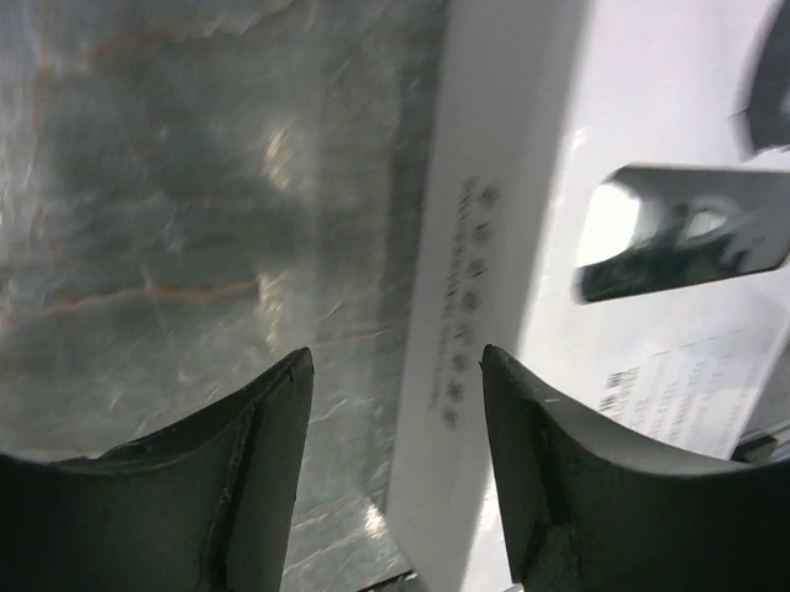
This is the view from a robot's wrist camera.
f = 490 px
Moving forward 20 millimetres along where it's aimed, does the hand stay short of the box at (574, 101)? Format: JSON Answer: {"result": true}
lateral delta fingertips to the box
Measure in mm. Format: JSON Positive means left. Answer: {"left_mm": -46}
